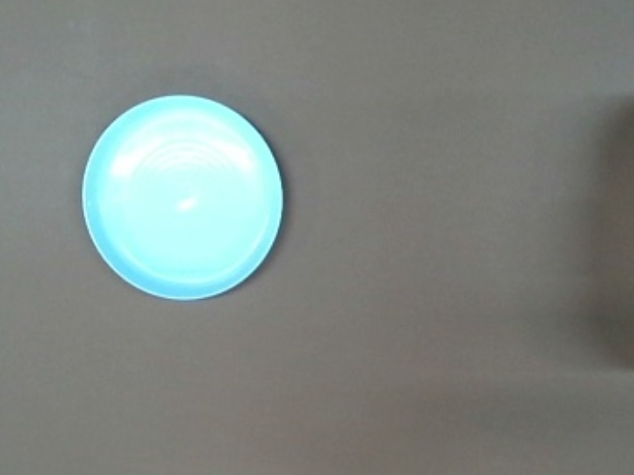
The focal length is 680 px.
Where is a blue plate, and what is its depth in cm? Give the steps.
Location: (182, 178)
Edges: (182, 96), (182, 299)
Size in pixels = 299 - 96 = 203 px
Physical size ~ 18.5 cm
Distance = focal length * physical size / size in pixels = 680 * 18.5 / 203 = 62.0 cm
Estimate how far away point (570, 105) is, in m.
0.618
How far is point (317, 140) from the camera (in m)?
0.628
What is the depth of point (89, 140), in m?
0.633
